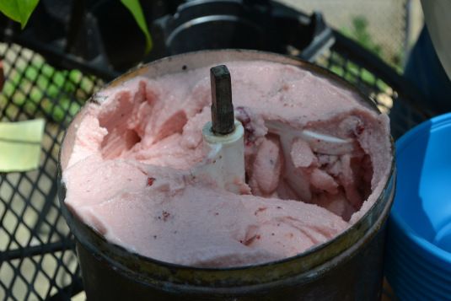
What distance separates the metal rod from the camera? I need it in m. Depth: 0.525 metres.
what depth is the metal canister lip at
I need it in m. 0.474 metres from the camera.
closer to camera: the metal bucket or the point at [255, 74]? I'd say the metal bucket.
is the point at [244, 111] further away than 0.44 metres from cam Yes
the point at [207, 220] further than 1.1 metres from cam No
how far between the metal canister lip located at [245, 272] and the metal rod located at [222, 101]
I need it in m. Straight line: 0.104 metres.
From the camera, how far is the point at [249, 219]? I need it in m. Estimated at 0.517 metres.
